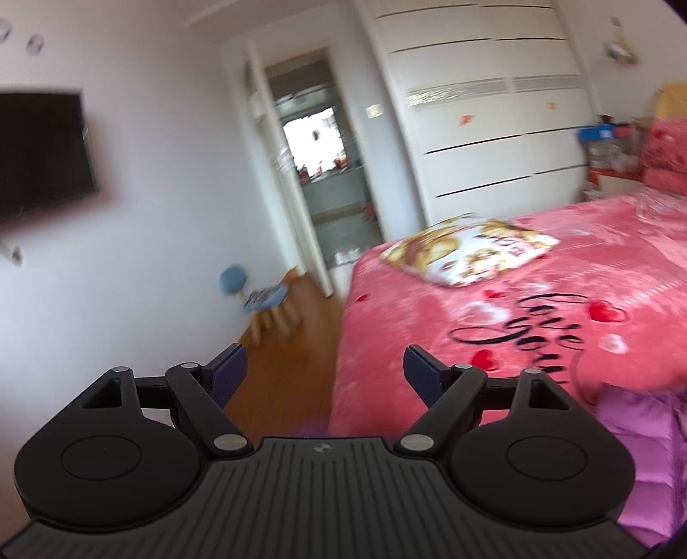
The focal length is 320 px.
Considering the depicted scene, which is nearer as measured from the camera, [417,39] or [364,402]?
[364,402]

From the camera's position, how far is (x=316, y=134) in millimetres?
2538

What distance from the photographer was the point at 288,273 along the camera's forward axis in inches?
105.50

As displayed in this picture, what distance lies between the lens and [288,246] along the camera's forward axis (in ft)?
8.724

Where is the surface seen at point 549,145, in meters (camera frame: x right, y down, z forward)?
(1.447, -0.941, 1.698)

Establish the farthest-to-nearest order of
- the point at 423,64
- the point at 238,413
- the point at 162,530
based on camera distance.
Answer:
the point at 423,64
the point at 238,413
the point at 162,530

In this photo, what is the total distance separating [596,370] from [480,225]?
0.513 metres

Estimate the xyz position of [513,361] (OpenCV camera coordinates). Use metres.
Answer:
(0.268, 0.120, 0.427)

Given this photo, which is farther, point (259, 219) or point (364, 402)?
point (259, 219)

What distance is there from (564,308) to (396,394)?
356 millimetres

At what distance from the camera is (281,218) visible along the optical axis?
2595 millimetres

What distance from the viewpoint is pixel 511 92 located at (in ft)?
5.280

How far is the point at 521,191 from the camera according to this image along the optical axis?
184.5 centimetres

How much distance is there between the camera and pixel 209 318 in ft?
4.870

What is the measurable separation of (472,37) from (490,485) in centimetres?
235.2

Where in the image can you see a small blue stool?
[262, 297]

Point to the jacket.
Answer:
[644,434]

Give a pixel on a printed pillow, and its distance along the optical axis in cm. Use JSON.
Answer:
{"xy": [468, 250], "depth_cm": 67.1}

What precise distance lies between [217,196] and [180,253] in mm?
566

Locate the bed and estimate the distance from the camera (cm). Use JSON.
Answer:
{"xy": [537, 310], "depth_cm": 51.6}

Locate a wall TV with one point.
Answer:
(39,155)

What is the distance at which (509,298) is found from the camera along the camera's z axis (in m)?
0.593
